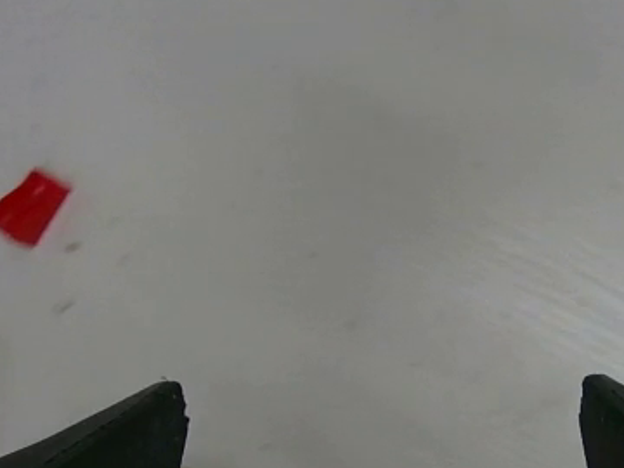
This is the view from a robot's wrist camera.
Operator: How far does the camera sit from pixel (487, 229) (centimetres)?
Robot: Around 29.6 centimetres
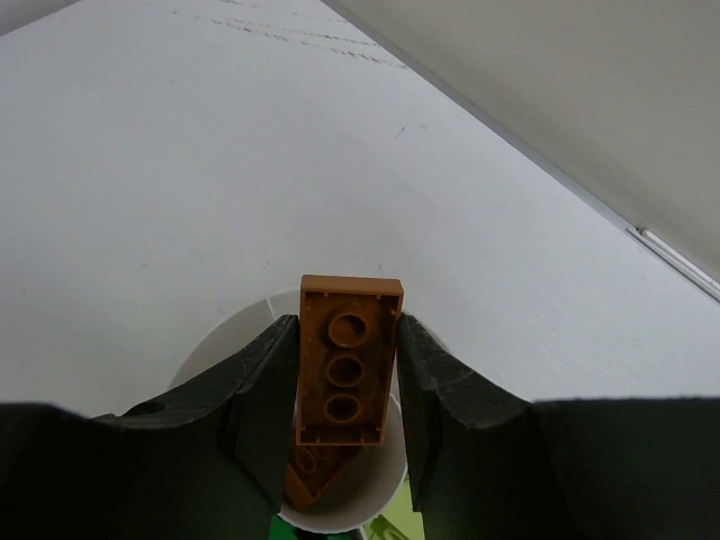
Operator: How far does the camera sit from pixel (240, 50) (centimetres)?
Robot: Around 39.5 centimetres
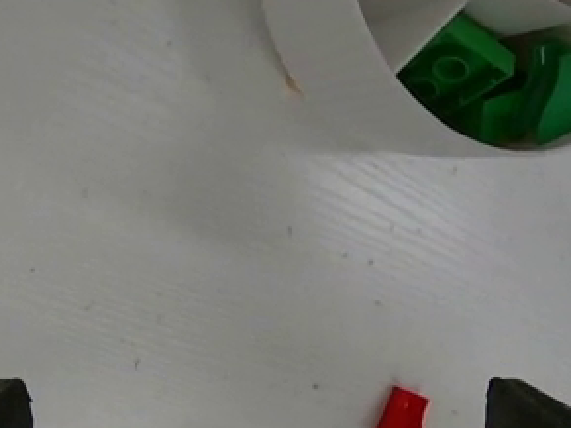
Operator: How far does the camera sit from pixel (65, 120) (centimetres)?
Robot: Around 30.5 centimetres
